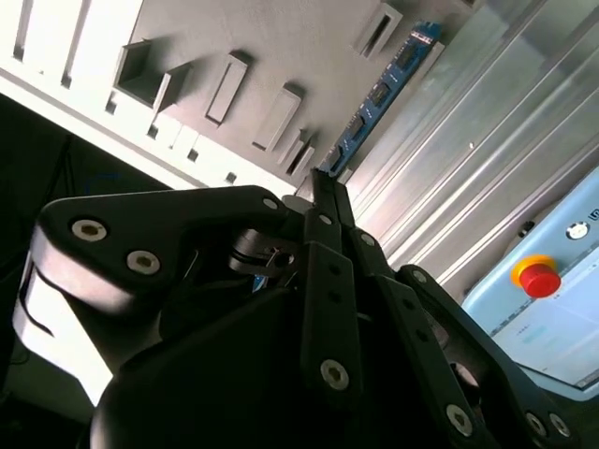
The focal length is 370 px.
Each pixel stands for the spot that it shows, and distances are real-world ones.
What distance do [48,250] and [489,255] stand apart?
1.260 feet

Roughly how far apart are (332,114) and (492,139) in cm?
13.7

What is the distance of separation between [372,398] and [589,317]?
0.40 m

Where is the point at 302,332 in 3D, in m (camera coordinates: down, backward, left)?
(0.022, -0.074, -0.001)

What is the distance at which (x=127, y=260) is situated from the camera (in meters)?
0.07

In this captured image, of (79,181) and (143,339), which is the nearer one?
(143,339)

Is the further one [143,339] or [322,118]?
[322,118]

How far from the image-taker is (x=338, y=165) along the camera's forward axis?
0.16m

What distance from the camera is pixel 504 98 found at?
29.2 cm

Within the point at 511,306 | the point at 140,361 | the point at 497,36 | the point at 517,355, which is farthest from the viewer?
the point at 517,355

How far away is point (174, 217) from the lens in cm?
8.9

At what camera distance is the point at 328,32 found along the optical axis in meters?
0.27

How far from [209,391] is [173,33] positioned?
0.29 metres

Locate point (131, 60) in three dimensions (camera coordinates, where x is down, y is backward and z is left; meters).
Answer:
(-0.117, -0.267, 0.121)

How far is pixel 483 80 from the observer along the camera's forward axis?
28.7 cm

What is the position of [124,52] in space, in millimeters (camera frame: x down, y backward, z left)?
(-116, -253, 120)

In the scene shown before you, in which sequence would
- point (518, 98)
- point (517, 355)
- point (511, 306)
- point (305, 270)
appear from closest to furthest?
point (305, 270) < point (518, 98) < point (511, 306) < point (517, 355)

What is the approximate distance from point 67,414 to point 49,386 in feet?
0.72

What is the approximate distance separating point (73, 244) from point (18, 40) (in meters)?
0.33

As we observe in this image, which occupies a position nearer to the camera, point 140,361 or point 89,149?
point 140,361

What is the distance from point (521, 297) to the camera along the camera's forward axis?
34.1 cm

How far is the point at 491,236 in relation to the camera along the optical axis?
357 mm

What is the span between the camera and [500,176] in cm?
32.6
